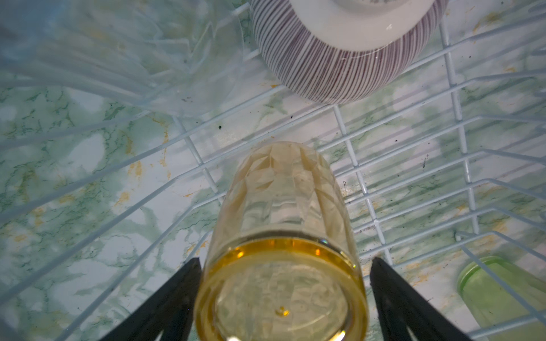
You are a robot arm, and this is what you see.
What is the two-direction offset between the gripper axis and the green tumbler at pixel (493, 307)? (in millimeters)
It's 197 millimeters right and 111 millimeters down.
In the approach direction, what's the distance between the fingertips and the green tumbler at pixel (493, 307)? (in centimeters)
Approximately 3.8 centimeters.
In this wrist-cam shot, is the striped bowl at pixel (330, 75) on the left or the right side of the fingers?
Hmm, right.
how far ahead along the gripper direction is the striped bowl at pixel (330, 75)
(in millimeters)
45 millimeters.
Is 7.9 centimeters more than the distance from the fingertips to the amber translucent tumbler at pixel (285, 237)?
yes
